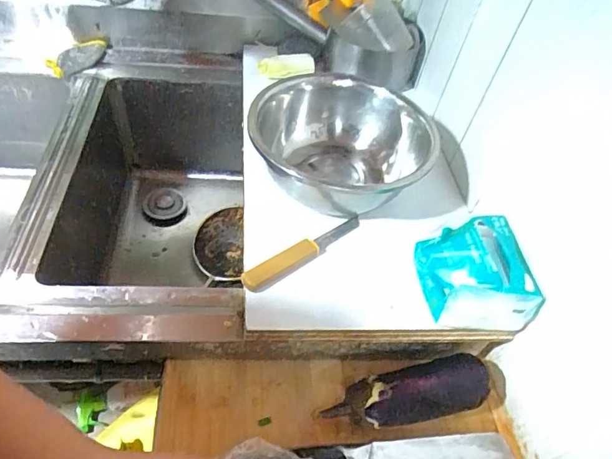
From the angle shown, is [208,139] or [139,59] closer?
[139,59]

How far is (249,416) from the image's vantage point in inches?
19.34

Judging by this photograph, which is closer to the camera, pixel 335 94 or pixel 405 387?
pixel 405 387

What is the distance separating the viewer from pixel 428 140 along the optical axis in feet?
1.761

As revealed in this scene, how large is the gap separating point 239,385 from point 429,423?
213 mm

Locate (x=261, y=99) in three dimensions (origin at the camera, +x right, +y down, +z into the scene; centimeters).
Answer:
(-5.7, -16.7, 58.4)

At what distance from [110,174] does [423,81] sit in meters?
0.620

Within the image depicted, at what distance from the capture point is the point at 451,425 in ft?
1.685

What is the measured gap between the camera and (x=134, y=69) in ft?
2.699

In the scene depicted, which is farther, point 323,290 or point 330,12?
point 330,12

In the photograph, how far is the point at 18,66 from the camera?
840mm

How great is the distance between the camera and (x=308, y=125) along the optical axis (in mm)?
645

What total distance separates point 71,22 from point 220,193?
410 millimetres

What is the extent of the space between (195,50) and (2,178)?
1.568 feet

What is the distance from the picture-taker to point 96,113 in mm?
837

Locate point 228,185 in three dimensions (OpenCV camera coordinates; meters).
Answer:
(-0.162, -0.092, 0.948)

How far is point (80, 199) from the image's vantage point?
90.2 cm

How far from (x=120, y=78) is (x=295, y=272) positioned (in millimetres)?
542

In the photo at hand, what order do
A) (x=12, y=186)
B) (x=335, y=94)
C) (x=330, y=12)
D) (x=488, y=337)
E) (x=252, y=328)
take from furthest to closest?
1. (x=12, y=186)
2. (x=330, y=12)
3. (x=335, y=94)
4. (x=488, y=337)
5. (x=252, y=328)

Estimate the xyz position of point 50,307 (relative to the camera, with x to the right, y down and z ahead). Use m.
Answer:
(-0.279, 0.086, 0.484)

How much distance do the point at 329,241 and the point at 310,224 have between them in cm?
14.0

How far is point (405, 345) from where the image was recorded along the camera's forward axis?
526 mm

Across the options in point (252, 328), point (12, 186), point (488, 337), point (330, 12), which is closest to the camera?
point (252, 328)
